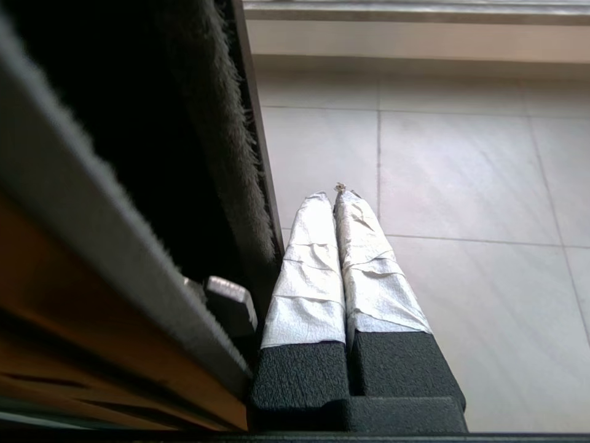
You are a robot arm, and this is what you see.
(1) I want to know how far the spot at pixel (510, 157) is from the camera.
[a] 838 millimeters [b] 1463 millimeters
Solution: b
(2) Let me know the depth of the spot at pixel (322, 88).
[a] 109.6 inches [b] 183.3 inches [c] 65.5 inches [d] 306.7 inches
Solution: c
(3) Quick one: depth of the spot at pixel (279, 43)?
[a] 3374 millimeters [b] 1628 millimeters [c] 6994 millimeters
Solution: b
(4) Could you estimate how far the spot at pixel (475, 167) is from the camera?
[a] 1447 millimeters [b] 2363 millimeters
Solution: a
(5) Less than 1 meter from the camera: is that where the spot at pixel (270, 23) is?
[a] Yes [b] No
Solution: b
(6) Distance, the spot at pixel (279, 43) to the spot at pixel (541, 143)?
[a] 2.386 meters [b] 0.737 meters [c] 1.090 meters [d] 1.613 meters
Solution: c
